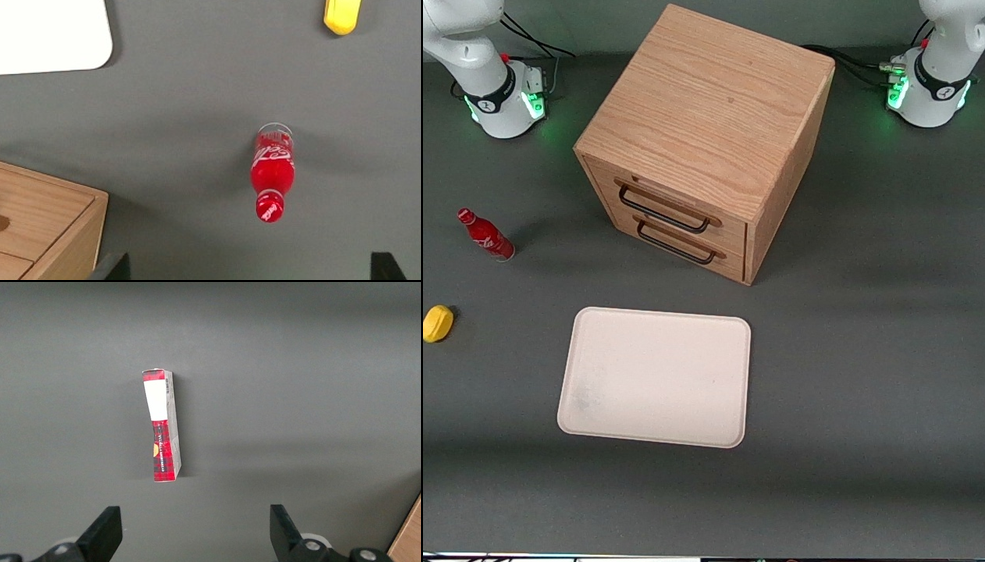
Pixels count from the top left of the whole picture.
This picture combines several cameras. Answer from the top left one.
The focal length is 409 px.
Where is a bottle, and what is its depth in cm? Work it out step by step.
Pixel: (272, 173)
Edge pixels: (250, 172), (294, 172)
Apparent size = 294 - 250 = 44 px
True size ~ 5.0 cm
Depth = focal length * true size / apparent size = 409 * 5.0 / 44 = 46.5 cm
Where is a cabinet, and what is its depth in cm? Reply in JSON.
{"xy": [3, 237], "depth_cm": 46.9}
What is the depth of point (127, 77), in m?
0.55
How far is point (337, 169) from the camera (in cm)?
59.0
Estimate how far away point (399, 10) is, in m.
0.51
